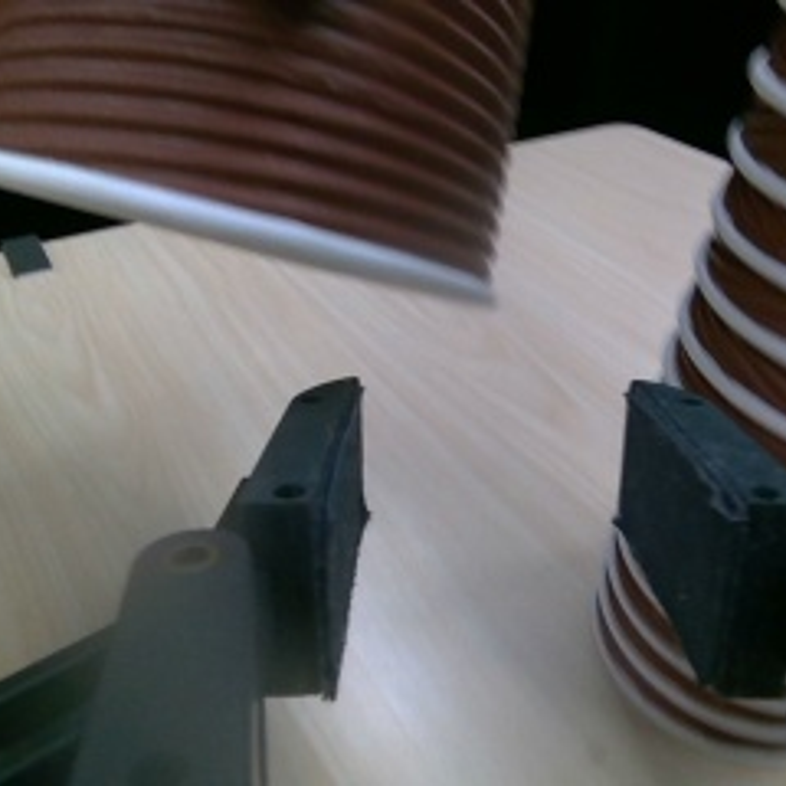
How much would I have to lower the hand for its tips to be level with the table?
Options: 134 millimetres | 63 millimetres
134 millimetres

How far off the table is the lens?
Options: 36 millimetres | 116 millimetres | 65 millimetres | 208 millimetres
208 millimetres

